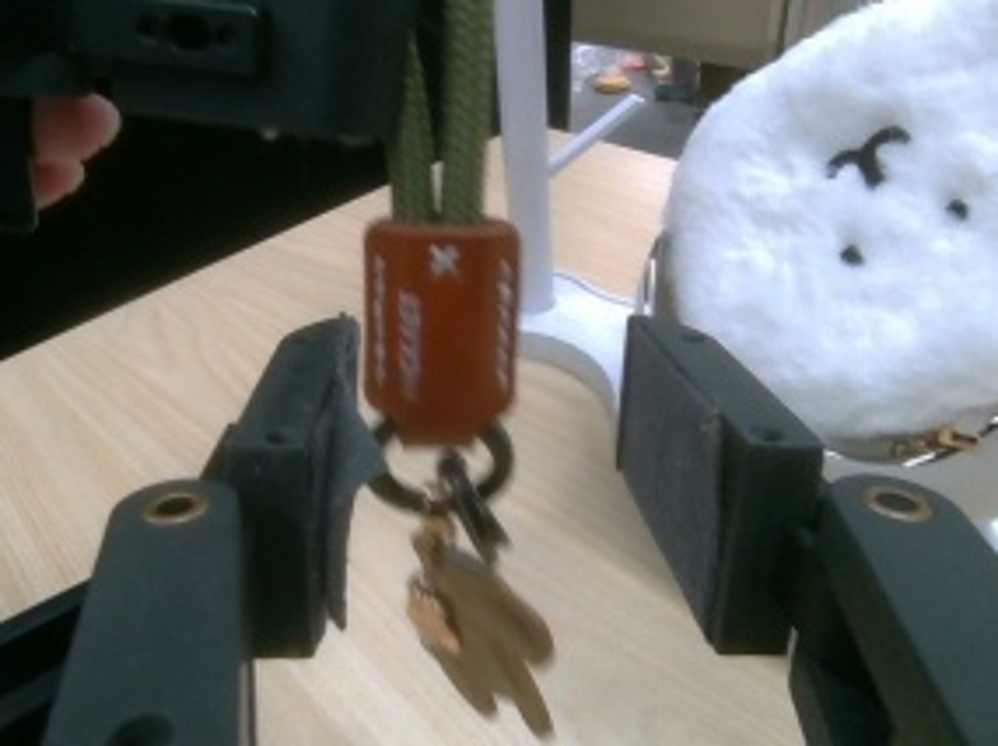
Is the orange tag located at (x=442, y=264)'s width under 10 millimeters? no
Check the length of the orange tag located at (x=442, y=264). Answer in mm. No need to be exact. Based on the photo, the length of the orange tag located at (x=442, y=264) is estimated at 35 millimeters.
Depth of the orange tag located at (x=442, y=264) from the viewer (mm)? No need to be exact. As far as I can tell, the orange tag located at (x=442, y=264) is 114 millimeters from the camera.
